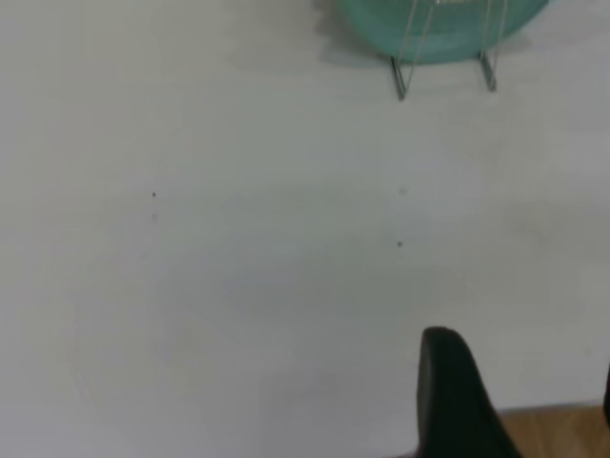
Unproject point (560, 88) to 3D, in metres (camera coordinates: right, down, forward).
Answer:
(0.229, -0.136, 0.542)

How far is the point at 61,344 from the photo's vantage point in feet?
1.445

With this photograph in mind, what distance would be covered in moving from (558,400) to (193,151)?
13.93 inches

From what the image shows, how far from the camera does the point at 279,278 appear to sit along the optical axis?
1.512 ft

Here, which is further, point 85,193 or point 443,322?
point 85,193

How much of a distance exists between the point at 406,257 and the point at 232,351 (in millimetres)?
155

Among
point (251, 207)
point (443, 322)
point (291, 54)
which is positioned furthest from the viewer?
point (291, 54)

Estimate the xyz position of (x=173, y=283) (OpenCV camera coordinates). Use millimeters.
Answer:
(-108, 38, 461)

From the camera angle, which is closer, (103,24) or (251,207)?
(251,207)

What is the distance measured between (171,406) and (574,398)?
0.930ft

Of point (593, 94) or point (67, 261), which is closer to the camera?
point (67, 261)

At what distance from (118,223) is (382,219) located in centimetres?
21.9

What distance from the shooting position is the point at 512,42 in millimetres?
570

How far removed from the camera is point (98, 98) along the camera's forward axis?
550mm

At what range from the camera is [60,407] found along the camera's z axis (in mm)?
419

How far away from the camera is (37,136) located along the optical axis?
1.744ft

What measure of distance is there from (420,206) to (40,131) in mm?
347

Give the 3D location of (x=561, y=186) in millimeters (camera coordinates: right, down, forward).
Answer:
(209, -41, 493)

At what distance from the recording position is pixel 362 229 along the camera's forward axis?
1.571 ft

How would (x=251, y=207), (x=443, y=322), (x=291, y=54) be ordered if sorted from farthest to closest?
1. (x=291, y=54)
2. (x=251, y=207)
3. (x=443, y=322)

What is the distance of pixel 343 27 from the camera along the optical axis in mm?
586

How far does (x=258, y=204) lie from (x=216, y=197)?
37 mm

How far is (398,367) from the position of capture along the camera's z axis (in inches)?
16.74
